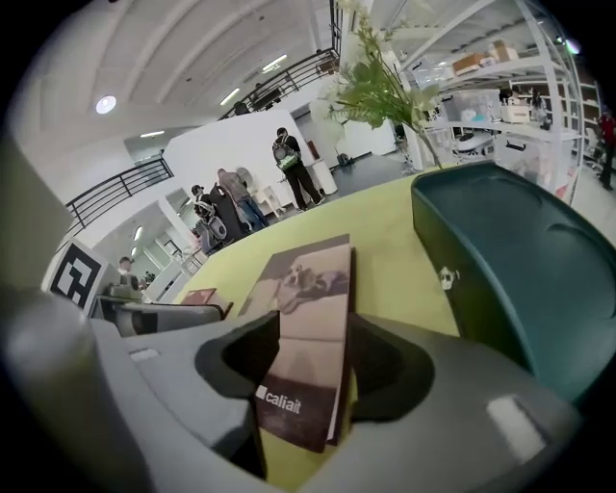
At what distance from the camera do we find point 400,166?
2512 mm

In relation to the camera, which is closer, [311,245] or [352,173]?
[311,245]

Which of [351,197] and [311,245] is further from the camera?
[351,197]

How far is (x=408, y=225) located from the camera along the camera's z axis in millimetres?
217

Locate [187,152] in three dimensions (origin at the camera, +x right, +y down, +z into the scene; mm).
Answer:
(-3366, -2421, 2845)

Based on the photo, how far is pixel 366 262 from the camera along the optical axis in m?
0.204

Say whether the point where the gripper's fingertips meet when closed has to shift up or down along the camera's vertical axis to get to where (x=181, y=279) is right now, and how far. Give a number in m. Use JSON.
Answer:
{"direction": "down", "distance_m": 0.247}

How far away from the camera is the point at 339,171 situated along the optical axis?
4486mm

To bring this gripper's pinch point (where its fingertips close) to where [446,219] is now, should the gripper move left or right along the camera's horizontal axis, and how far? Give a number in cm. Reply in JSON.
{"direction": "right", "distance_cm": 12.6}

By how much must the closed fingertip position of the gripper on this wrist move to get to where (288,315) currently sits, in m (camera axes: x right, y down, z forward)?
(-0.014, 0.013, 0.015)

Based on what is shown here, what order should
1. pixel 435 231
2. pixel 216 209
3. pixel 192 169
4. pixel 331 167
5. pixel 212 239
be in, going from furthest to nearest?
1. pixel 331 167
2. pixel 192 169
3. pixel 216 209
4. pixel 212 239
5. pixel 435 231

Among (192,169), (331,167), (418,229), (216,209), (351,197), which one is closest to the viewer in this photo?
(418,229)

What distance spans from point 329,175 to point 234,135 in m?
2.406

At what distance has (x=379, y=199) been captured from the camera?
330mm

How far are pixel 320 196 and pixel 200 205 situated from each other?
227.8 centimetres

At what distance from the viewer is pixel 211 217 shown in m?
2.427

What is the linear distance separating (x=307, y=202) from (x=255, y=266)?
9.373 feet

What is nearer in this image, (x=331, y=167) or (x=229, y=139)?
(x=229, y=139)

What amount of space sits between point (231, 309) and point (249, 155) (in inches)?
144.41

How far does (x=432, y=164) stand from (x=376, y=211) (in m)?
2.675

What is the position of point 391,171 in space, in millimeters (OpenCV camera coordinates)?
(1557, -1369, 2475)

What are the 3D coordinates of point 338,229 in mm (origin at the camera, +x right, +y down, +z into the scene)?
(59, -27, 314)

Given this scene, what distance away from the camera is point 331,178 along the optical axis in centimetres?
276.0

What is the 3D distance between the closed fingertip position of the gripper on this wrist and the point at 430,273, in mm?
149

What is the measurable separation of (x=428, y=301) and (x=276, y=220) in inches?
133.52

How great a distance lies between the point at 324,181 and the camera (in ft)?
9.033

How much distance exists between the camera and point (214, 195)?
128.9 centimetres
